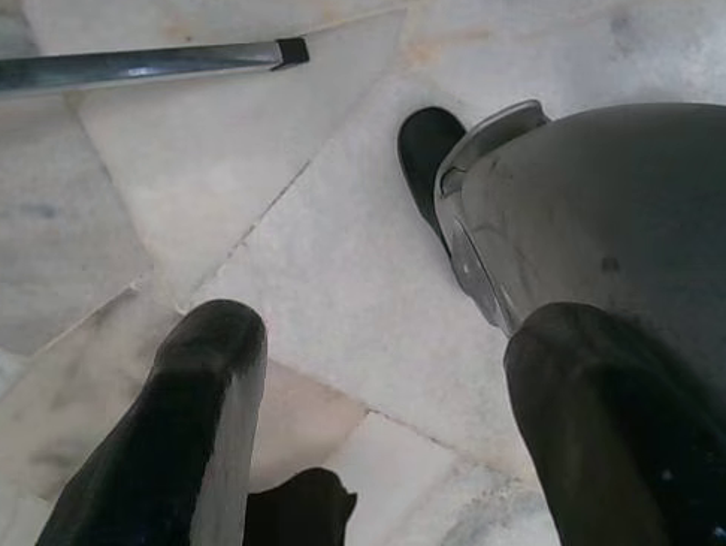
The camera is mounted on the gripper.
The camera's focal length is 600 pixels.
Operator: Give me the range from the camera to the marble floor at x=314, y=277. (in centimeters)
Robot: 61.3 cm.
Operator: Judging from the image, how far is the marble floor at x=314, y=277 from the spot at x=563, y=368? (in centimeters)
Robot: 53.8 cm.
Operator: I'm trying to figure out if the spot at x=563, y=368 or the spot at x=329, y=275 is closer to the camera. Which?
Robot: The spot at x=563, y=368.
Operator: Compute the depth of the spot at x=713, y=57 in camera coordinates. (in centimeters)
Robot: 57.0 cm.
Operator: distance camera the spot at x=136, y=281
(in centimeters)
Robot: 61.3 cm.
